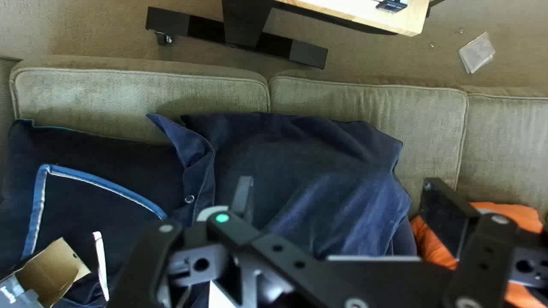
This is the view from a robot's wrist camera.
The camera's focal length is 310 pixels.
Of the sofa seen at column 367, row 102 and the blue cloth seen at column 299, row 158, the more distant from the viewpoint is the sofa.
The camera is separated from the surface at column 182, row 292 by 11.1 cm.
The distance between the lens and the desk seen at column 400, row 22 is 75.7 cm.
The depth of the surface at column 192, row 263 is 11.3 cm.
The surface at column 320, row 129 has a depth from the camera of 73.8 cm.
